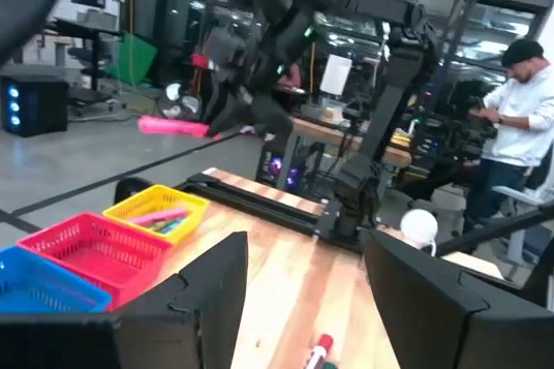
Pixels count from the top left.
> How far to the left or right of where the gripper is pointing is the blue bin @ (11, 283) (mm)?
left by 328
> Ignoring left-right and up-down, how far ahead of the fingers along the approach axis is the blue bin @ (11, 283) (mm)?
233
